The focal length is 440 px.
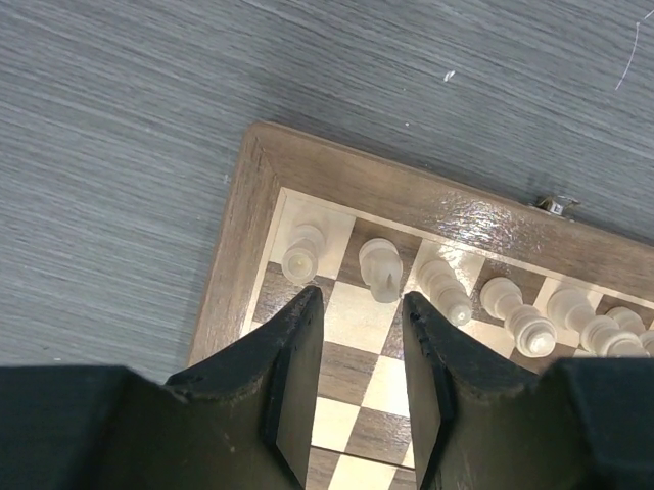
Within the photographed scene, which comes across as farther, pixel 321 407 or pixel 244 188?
pixel 321 407

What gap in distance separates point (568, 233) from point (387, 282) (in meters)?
0.090

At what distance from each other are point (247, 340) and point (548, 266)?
152 mm

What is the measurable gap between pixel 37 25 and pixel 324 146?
0.132 m

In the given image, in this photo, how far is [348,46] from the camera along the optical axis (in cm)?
19.4

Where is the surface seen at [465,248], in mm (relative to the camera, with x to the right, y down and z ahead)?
(62, 2, 191)

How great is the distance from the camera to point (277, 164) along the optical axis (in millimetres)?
184

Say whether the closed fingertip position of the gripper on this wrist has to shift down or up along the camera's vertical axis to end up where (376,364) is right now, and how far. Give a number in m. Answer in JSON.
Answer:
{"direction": "down", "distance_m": 0.038}

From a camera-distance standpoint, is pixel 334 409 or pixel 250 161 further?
pixel 334 409

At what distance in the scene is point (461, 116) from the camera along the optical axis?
0.200 meters

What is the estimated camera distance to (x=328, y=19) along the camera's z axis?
0.628 feet

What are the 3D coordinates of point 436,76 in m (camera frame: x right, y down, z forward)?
(0.050, -0.076, 0.196)

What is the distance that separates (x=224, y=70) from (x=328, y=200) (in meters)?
0.075

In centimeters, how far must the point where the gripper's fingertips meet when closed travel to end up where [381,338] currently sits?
6.2

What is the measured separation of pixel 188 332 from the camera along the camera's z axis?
0.771ft

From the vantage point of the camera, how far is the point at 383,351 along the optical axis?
20.6 cm

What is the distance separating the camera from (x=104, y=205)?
0.218 meters

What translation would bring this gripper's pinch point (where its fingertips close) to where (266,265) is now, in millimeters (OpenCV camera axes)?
(-38, -10, 48)

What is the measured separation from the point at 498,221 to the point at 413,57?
0.082 meters

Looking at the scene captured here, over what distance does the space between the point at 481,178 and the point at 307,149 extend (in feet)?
0.284

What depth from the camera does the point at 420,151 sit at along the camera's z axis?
205 mm

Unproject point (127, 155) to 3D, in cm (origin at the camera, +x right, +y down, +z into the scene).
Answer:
(-9.1, -4.1, 21.1)

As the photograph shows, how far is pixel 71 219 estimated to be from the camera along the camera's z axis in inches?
8.67

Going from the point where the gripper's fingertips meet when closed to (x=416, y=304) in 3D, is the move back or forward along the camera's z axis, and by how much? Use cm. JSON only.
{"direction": "back", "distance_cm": 2.9}

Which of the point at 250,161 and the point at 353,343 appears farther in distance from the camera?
the point at 353,343
